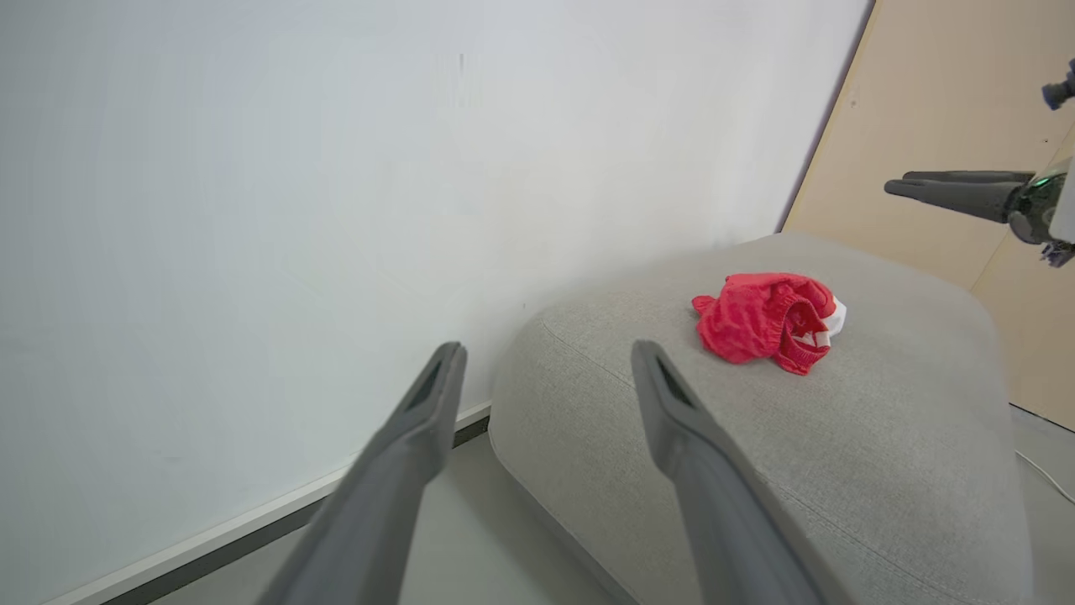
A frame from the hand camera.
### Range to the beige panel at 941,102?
Its depth is about 94.4 centimeters.

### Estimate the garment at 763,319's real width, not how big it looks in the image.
9.4 centimeters wide.

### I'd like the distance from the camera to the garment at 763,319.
Somewhere near 42.8 centimeters.

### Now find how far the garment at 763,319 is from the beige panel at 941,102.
The distance is about 103.9 centimeters.

